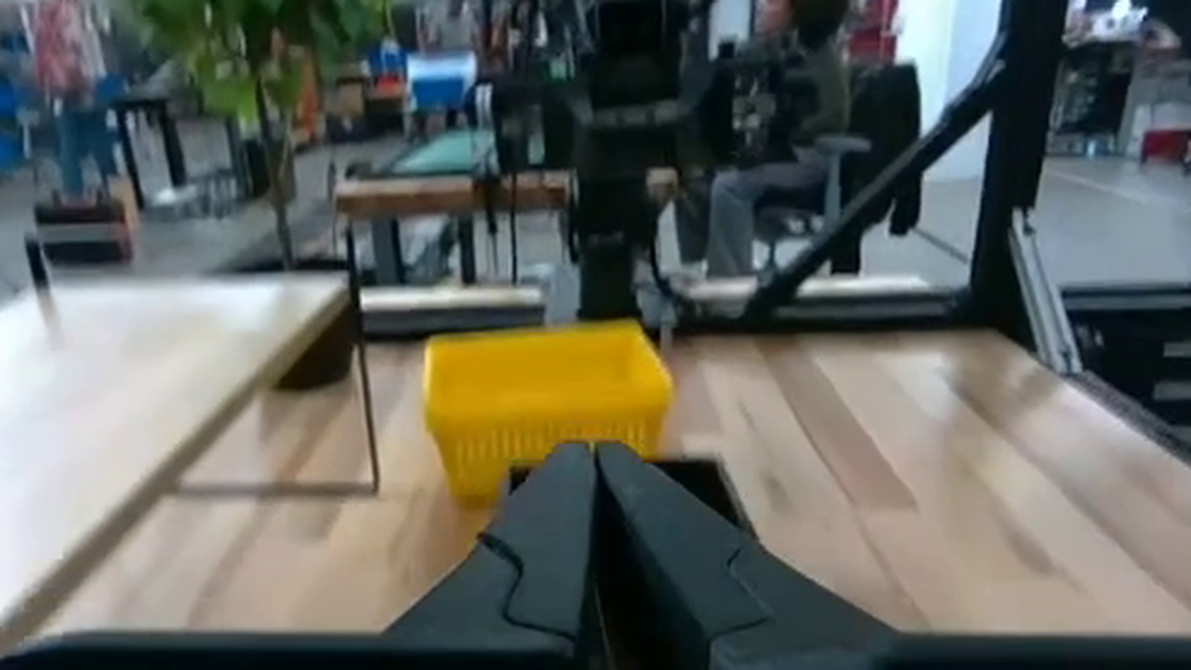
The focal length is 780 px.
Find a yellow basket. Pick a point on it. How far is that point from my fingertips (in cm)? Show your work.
Where the fingertips would meet: pixel (603, 480), depth ≈ 11.0 cm
Yellow basket: pixel (582, 365), depth ≈ 57.3 cm
Ahead = object depth - fingertip depth = 57.3 - 11.0 = 46.3 cm
Right of the fingertips ≈ 2.7 cm
Down from the fingertips ≈ -0.4 cm
Total distance = sqrt(ahead^2 + right^2 + down^2) = sqrt(46.3^2 + 2.7^2 + (-0.4)^2) = 46.4 cm
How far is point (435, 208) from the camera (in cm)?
177.3
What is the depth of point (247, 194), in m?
5.912
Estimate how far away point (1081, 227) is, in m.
3.771
